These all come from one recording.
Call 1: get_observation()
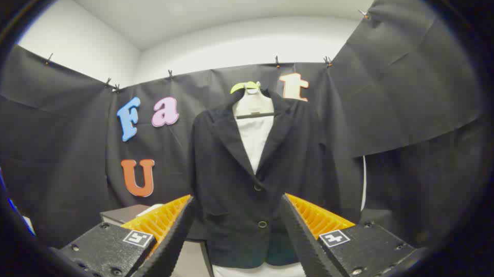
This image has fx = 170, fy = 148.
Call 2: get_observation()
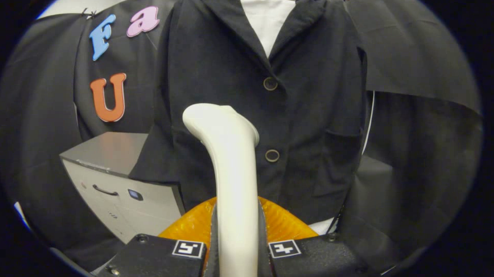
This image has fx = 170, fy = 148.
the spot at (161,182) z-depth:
285mm
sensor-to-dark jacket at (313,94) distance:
252mm
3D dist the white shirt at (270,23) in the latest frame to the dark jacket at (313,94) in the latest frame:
174mm
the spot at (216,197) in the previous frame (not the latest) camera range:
423mm
